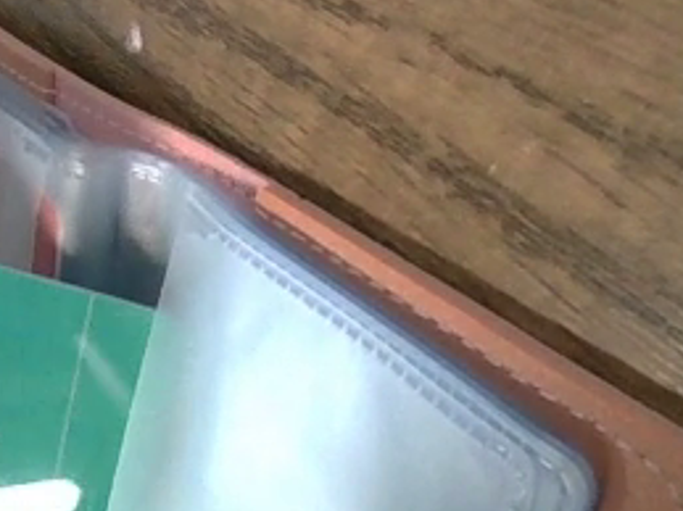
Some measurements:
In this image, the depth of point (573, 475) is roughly 81 mm.
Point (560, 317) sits 86 mm from the camera.
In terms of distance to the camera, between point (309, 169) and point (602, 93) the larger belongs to point (309, 169).
